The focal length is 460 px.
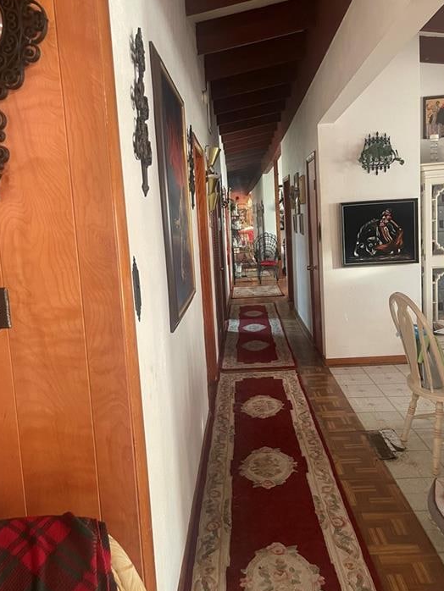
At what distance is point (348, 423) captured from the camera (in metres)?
3.13

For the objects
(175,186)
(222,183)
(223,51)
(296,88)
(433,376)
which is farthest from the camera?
(222,183)

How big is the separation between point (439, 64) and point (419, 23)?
268cm

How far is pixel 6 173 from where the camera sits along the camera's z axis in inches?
43.4

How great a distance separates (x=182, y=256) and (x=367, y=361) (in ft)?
9.18

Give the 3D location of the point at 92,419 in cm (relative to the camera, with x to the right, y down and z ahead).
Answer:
(-33, 32, 118)

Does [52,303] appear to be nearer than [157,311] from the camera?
Yes

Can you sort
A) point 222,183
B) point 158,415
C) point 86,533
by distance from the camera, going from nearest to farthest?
point 86,533
point 158,415
point 222,183

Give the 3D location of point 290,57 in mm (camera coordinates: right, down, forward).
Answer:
(632, -2212, 4235)

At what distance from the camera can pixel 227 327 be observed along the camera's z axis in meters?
6.27

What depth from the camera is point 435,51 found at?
4.15 m

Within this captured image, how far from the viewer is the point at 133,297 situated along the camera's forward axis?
4.01 feet

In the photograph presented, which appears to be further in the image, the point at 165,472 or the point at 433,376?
the point at 433,376

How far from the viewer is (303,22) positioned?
3.55 metres

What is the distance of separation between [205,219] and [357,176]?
1.51 m

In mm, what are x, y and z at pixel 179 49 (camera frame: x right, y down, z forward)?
(-233, -1339, 2481)

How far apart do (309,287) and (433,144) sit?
190 centimetres

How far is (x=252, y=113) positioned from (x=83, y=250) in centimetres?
589

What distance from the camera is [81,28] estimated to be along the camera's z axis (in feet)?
3.42

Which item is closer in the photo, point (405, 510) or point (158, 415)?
point (158, 415)

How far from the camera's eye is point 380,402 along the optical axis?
3.47 metres

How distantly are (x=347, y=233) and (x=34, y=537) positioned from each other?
3748mm

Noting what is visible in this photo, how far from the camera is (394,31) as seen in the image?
7.02 feet
